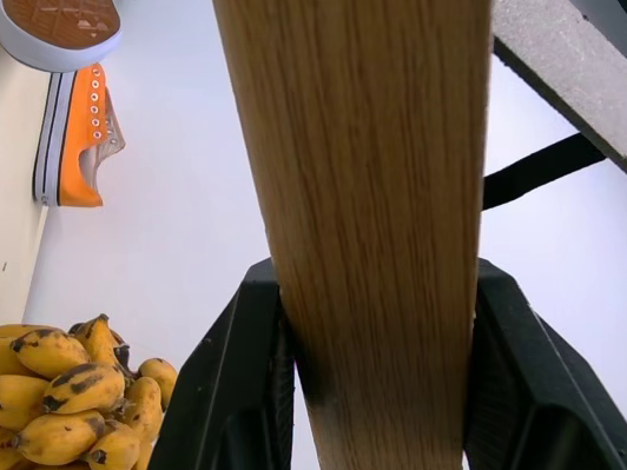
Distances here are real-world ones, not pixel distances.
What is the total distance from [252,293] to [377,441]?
0.034 meters

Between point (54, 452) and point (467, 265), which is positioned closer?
point (467, 265)

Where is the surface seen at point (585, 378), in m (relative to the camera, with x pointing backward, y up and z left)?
(-0.060, -0.019, -0.036)

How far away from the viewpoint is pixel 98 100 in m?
0.618

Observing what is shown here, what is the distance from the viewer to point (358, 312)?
0.217ft

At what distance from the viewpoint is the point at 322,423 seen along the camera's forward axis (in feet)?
0.268

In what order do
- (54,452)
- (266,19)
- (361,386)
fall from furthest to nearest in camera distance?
(54,452)
(361,386)
(266,19)

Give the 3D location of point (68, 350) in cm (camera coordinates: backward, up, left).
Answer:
(-37.4, -9.4, 19.7)

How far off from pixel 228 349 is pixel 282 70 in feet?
0.125

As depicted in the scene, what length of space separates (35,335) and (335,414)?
362 millimetres

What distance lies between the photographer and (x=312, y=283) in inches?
2.57

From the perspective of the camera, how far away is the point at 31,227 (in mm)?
557

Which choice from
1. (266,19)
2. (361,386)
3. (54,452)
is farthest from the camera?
(54,452)

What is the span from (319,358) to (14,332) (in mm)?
397

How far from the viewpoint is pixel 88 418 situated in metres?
0.359

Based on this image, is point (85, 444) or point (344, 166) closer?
point (344, 166)

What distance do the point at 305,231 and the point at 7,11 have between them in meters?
0.392

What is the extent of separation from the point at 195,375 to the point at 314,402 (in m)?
0.024

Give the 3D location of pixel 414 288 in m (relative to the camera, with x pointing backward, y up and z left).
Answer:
(-0.063, -0.007, -0.014)

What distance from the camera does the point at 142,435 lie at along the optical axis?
44.3 centimetres

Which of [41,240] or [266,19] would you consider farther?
[41,240]

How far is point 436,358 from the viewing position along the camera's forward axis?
0.069 meters

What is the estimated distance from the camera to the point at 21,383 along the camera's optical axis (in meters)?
0.345
